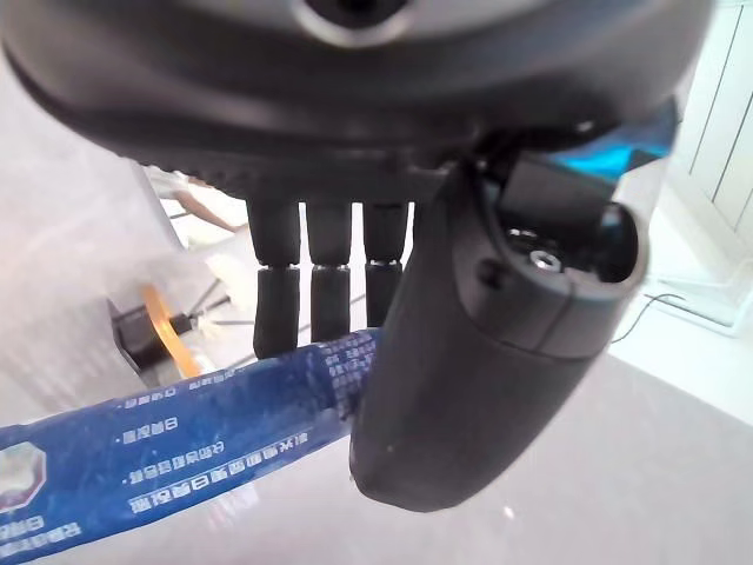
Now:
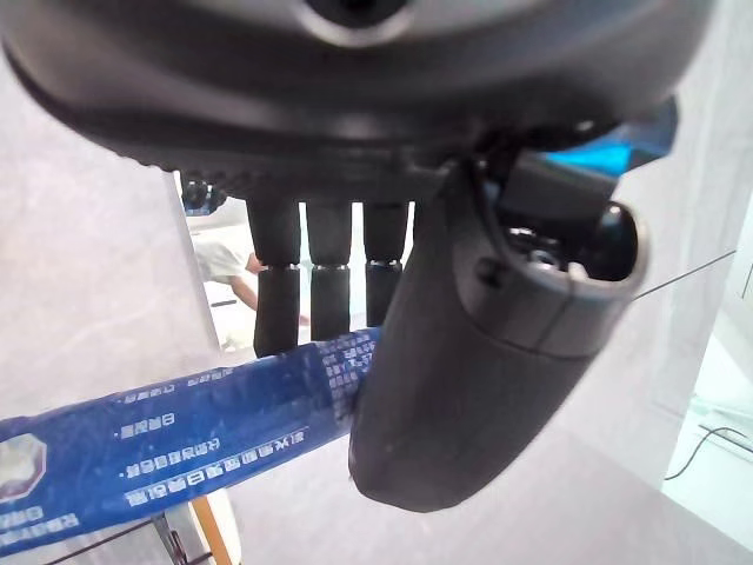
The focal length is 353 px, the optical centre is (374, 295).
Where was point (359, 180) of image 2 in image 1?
on the gripper
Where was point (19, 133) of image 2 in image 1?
out of view
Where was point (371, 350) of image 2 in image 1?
on the gripper
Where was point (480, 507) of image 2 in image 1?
hidden
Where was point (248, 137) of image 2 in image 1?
on the gripper
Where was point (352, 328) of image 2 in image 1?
on the gripper
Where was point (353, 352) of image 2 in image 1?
on the gripper
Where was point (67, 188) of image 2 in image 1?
hidden
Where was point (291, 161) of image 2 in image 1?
on the gripper
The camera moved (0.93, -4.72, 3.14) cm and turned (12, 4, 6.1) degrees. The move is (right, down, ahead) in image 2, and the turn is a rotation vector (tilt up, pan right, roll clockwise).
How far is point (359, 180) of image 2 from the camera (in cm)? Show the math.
In image 1: it moves with the camera, so can't triangulate
Estimated depth: about 5.8 cm
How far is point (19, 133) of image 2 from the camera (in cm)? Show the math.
In image 1: out of view, so can't triangulate
Estimated depth: about 68.8 cm
